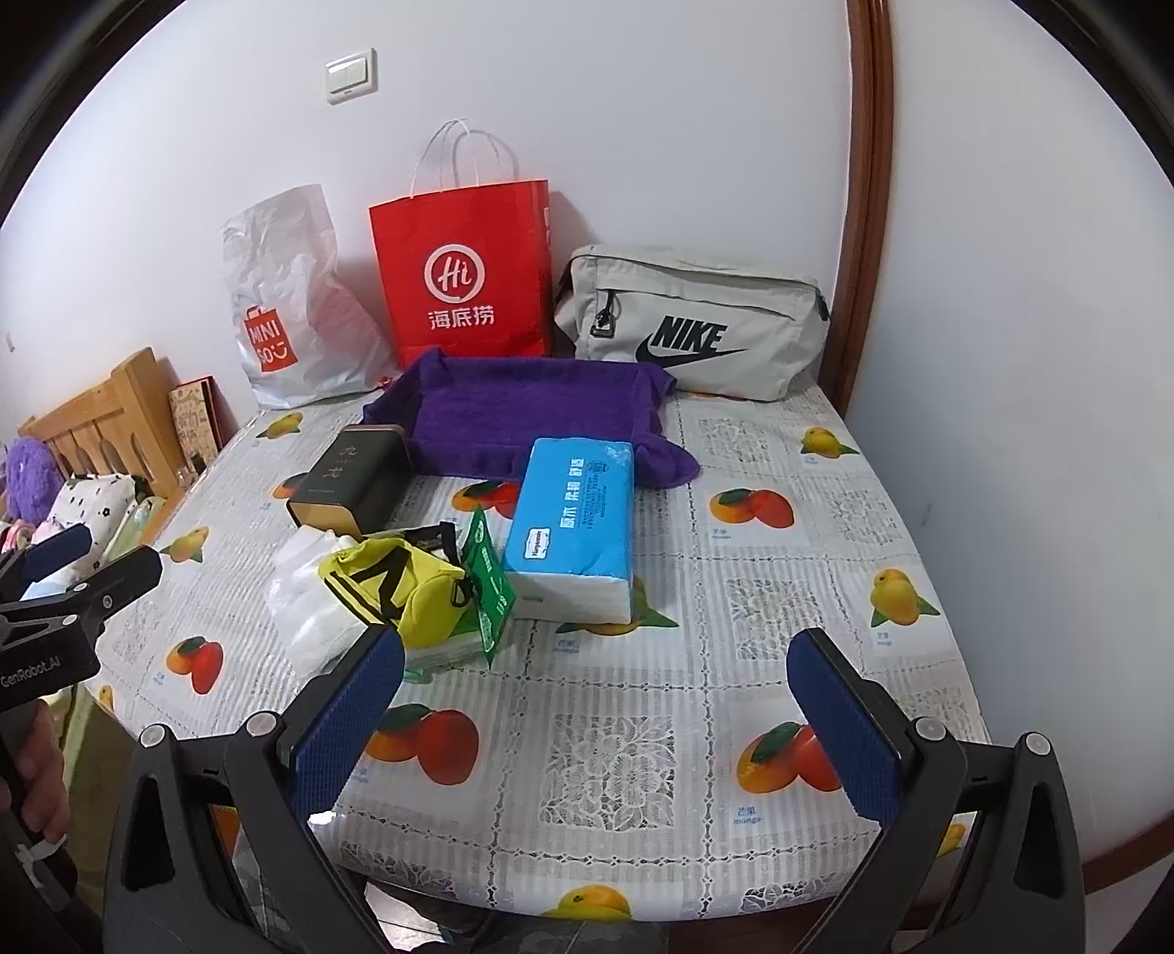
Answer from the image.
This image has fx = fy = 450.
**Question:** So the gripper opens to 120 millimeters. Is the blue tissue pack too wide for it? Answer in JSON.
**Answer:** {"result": false}

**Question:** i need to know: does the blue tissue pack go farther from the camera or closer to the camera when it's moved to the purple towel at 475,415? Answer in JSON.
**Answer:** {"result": "farther"}

